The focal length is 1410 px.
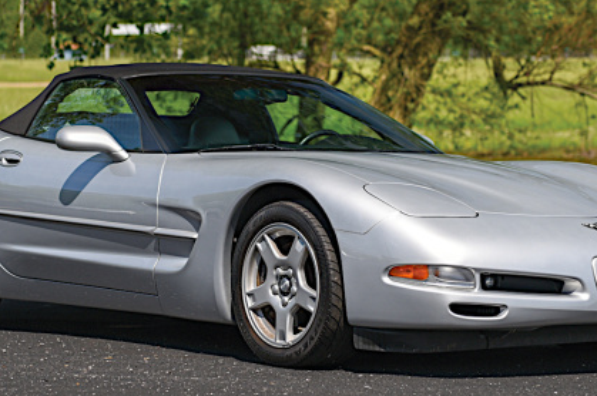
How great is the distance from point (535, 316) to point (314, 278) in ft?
3.19

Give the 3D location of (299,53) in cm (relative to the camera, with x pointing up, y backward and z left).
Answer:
(220, -2142, -2)

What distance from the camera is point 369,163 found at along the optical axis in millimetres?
6506

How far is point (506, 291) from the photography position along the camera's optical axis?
19.2 feet

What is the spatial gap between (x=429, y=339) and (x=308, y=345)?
1.69ft

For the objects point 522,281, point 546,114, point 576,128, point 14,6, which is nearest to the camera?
point 522,281

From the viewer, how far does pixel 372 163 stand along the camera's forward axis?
6514 mm

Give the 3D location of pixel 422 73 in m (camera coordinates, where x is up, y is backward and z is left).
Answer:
(1.93, -21.74, -1.92)

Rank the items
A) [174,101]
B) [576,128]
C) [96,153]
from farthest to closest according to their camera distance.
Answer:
[576,128] → [174,101] → [96,153]

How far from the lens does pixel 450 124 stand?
2255 centimetres

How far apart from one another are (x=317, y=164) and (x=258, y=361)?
3.07 feet

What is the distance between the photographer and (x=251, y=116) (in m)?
7.28

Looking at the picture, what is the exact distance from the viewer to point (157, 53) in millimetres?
19644

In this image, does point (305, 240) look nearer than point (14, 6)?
Yes

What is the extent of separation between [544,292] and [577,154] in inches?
1342

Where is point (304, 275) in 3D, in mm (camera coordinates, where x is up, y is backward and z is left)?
(-336, -6092, -25)

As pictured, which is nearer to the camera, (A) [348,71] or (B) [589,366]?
(B) [589,366]

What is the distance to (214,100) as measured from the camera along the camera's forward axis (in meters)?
7.32

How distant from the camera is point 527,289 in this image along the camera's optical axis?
19.3 feet

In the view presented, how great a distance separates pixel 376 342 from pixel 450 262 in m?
0.49

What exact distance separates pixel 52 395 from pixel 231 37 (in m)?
15.7

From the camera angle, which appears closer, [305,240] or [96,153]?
[305,240]

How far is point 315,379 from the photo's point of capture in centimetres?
590
